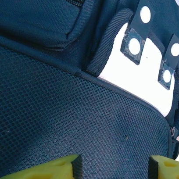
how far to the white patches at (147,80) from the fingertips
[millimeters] 85 mm
